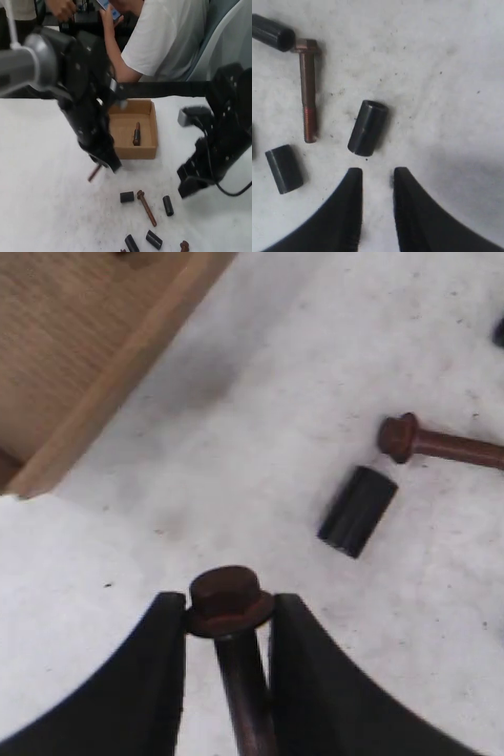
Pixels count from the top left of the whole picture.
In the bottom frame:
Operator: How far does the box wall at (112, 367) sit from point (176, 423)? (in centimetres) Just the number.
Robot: 4.6
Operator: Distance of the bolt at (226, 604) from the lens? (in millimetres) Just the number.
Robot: 107
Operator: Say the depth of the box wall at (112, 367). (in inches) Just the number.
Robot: 6.4
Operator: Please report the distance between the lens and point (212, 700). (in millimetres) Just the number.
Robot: 212
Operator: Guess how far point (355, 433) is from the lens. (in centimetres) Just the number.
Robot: 21.0
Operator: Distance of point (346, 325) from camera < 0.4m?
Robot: Yes.
